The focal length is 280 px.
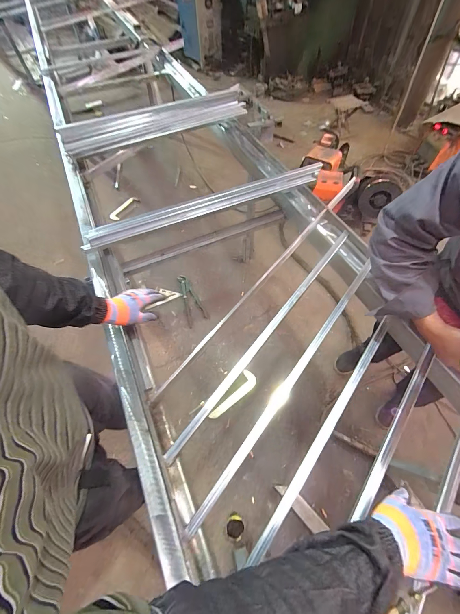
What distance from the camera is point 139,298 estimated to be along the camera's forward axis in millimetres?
702

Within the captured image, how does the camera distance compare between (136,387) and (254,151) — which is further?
(254,151)

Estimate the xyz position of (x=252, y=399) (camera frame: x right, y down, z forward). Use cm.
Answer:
(11.2, 45.7, 137.6)

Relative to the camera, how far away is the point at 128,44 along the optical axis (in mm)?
1991

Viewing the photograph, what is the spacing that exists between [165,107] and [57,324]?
1044 millimetres

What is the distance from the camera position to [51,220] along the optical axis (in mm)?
2403

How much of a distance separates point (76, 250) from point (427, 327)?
2684 millimetres

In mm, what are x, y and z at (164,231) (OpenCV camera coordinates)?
(-459, -525, 1947)

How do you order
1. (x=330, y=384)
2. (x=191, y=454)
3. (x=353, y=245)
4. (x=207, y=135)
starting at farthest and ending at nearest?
(x=207, y=135), (x=330, y=384), (x=191, y=454), (x=353, y=245)

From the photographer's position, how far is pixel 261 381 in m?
1.414

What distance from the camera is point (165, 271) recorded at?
1.742 m

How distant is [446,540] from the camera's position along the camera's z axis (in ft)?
1.359

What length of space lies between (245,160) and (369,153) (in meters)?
1.702

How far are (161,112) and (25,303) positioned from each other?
104.8 cm

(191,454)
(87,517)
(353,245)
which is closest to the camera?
(87,517)

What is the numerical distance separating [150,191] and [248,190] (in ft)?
5.647

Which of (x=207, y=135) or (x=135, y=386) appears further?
(x=207, y=135)

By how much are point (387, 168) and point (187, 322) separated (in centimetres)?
214.1

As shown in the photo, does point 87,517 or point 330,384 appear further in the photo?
point 330,384

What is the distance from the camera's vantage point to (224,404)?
136.9cm

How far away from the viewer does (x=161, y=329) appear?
156.6 cm

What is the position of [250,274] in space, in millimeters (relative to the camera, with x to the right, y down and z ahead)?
(131, -205, 1746)

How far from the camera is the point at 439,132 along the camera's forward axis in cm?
203.3
